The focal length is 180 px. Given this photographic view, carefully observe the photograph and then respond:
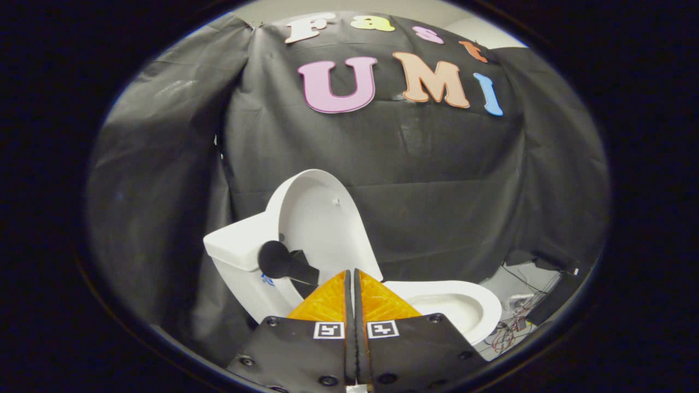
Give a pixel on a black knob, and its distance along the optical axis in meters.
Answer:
(276,260), 0.158 meters

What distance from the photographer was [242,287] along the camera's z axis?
21.0cm

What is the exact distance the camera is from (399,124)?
60.3 cm

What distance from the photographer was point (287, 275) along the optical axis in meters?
0.17

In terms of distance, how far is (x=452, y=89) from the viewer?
533mm

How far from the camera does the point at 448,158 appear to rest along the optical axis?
0.65 meters

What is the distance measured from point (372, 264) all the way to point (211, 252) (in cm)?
41.3

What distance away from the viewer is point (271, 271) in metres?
0.15

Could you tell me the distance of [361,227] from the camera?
473 millimetres

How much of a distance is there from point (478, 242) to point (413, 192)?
1.653ft

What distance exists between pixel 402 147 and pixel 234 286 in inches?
27.37

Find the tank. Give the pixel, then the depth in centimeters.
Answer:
[235, 248], 18.4 centimeters

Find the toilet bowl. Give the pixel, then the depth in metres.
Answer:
[464, 308], 0.318 metres

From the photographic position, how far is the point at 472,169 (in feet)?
2.18

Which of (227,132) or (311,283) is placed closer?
(311,283)

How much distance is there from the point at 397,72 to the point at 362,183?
1.817 ft

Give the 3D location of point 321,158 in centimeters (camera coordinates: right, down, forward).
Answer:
(-11.8, -19.1, 62.3)

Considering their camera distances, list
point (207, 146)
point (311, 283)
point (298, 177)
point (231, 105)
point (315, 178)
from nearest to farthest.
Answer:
1. point (311, 283)
2. point (298, 177)
3. point (315, 178)
4. point (207, 146)
5. point (231, 105)

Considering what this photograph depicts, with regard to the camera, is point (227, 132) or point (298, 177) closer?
point (298, 177)

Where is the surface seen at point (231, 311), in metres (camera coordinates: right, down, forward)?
(-0.323, 0.327, 0.301)

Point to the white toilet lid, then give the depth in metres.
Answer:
[320, 221], 0.353 metres
